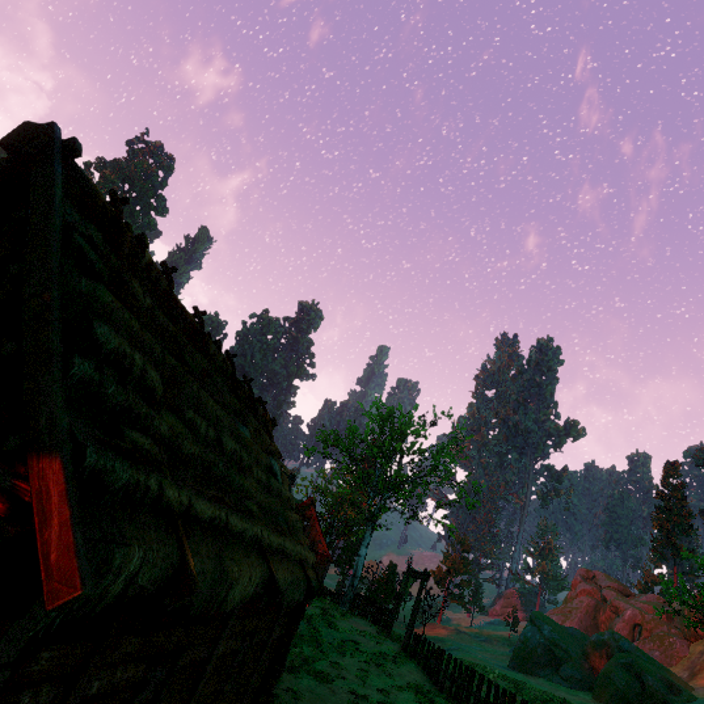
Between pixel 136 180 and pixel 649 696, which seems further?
pixel 136 180

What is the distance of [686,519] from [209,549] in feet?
207

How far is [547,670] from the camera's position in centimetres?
3623

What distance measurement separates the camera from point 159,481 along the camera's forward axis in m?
5.32

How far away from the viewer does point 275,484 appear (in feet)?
41.7

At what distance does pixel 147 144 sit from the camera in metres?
79.6

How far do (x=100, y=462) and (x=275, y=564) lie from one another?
6.76 m

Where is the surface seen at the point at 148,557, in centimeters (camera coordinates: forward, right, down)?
(472, -220, 223)

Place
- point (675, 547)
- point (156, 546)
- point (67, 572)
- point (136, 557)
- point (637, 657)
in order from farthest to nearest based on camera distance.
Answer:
point (675, 547) → point (637, 657) → point (156, 546) → point (136, 557) → point (67, 572)

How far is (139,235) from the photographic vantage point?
8.47 meters

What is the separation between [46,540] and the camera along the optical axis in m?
3.54

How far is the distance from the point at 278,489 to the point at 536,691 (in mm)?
27777

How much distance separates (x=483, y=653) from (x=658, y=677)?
1582 centimetres

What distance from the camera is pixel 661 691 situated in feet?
99.6

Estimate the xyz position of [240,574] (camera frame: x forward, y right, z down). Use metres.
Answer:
(7.06, -1.81, 3.64)

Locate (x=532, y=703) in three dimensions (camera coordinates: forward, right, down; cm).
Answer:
(2085, 889, 1719)

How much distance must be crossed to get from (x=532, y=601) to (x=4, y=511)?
90278 millimetres

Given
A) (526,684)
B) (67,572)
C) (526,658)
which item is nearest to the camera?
(67,572)

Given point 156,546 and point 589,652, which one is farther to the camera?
point 589,652

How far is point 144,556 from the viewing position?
4646 mm

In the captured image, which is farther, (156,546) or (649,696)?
(649,696)

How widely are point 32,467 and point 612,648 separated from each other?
46.2m

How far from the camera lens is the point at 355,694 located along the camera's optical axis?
1523 centimetres
